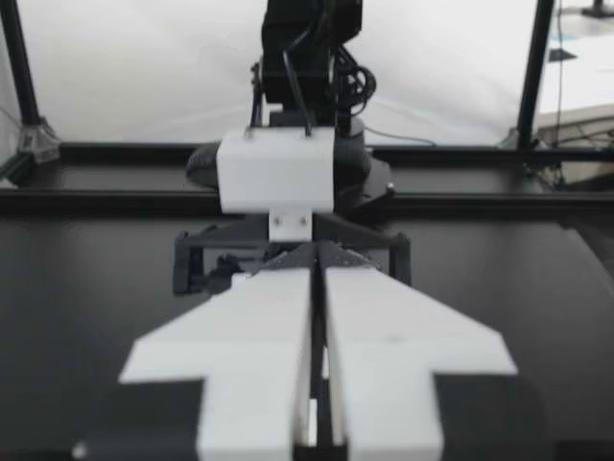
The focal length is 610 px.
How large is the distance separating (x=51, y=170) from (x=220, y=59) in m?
0.30

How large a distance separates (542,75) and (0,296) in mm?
749

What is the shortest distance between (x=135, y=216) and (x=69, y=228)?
7.8 centimetres

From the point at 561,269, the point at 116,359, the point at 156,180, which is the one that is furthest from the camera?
the point at 156,180

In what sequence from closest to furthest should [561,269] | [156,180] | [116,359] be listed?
[116,359]
[561,269]
[156,180]

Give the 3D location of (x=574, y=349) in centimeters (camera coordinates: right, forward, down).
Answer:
(22.0, 54.2, 10.8)

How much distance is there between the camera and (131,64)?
3.070 ft

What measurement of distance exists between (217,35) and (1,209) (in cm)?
39.4

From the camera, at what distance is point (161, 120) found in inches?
38.63

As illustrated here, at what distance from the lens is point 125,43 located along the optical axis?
0.92 m

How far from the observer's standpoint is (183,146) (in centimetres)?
92.9

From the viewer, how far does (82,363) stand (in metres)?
0.53

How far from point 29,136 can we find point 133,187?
8.43 inches

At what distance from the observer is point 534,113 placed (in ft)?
2.96

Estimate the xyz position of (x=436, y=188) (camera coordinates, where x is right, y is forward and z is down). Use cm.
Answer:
(15.0, 83.3, -5.2)

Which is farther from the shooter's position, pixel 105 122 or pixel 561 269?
pixel 105 122

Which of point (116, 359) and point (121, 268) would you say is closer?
point (116, 359)

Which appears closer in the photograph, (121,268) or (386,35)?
(121,268)

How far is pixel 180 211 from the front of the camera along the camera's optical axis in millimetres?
774

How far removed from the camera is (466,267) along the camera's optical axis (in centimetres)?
65.9

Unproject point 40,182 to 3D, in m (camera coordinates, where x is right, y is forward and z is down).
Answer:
(-0.397, 0.852, -0.062)

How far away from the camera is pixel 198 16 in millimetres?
909

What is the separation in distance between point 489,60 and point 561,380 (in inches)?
21.58
